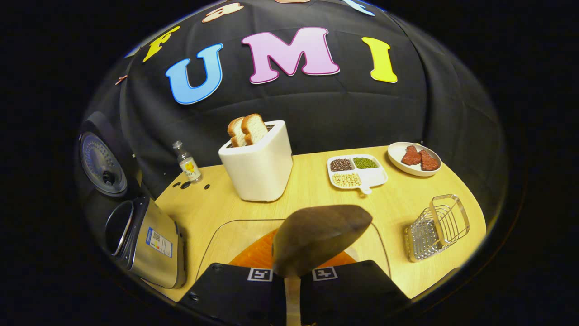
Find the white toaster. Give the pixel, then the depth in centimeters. x=260, y=163, 28.5 centimeters
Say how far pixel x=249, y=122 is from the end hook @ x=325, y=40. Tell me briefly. No end hook in view, so I can't say.
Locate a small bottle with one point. x=186, y=163
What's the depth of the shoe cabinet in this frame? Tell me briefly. I can't see the shoe cabinet here.
